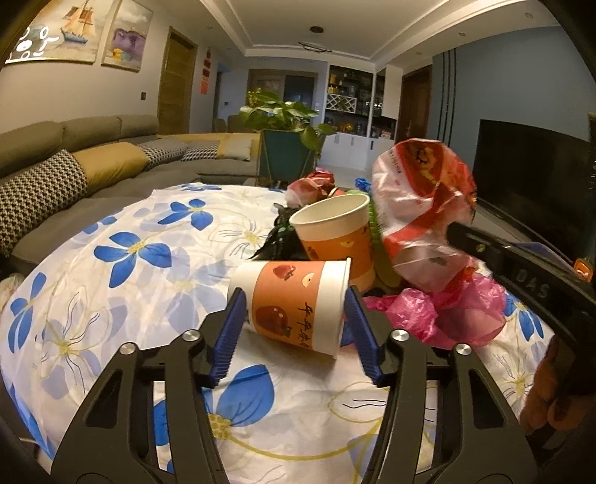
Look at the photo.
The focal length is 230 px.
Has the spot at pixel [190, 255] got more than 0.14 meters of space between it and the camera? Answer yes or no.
Yes.
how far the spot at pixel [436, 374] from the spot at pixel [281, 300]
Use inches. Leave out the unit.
3.8
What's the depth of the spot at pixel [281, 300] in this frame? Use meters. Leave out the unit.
0.135
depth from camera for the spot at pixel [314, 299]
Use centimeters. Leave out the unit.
12.9
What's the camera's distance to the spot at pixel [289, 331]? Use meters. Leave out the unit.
0.133
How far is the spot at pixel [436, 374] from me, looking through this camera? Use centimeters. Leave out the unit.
5.9
